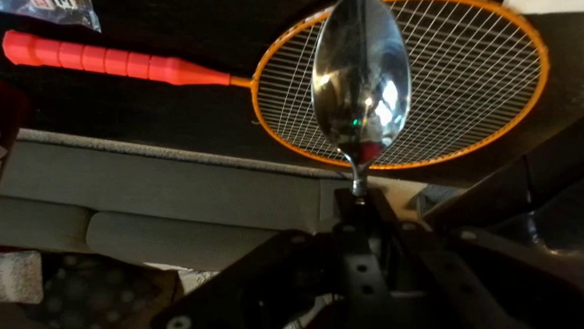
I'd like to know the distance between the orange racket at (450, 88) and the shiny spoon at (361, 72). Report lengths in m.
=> As the crow flies, the orange racket at (450, 88) to the shiny spoon at (361, 72) is 0.244 metres.
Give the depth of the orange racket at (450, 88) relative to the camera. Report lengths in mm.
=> Along the camera's viewing axis, the orange racket at (450, 88) is 355 millimetres out.
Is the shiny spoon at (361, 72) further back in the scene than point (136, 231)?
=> no
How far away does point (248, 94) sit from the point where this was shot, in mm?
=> The z-distance from the camera to point (248, 94) is 402 millimetres.
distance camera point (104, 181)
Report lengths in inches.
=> Seen from the camera, point (104, 181) lies at a depth of 46.7 inches.
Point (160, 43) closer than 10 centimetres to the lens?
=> no
